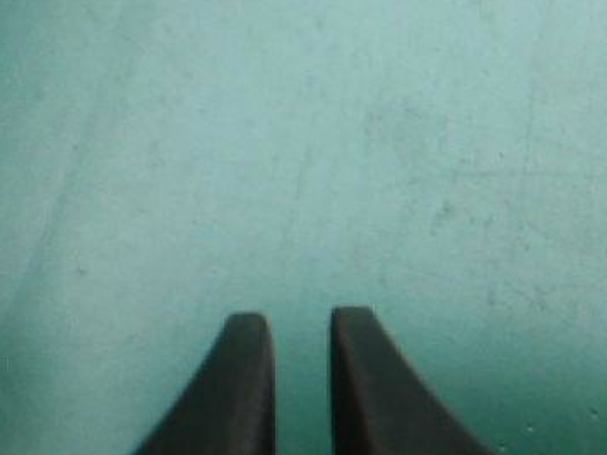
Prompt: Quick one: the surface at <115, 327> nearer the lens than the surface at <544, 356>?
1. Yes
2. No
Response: 1. Yes

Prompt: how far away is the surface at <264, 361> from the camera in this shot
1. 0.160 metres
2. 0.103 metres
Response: 2. 0.103 metres

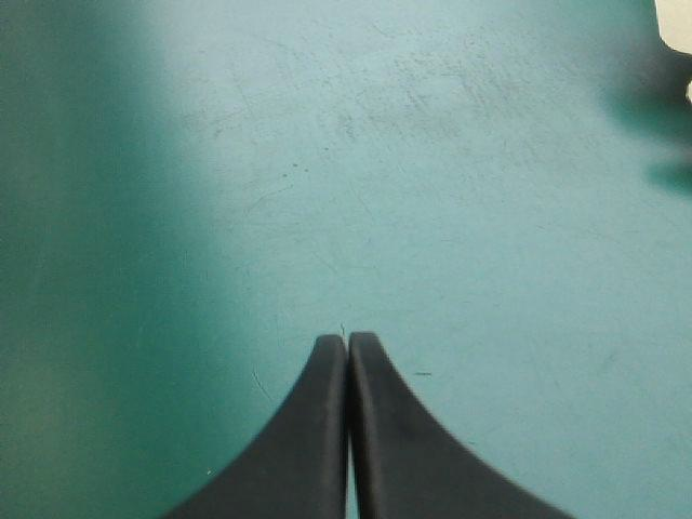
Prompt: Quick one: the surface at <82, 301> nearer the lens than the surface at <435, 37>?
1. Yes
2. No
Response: 1. Yes

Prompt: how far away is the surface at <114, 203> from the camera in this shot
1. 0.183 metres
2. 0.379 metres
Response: 2. 0.379 metres

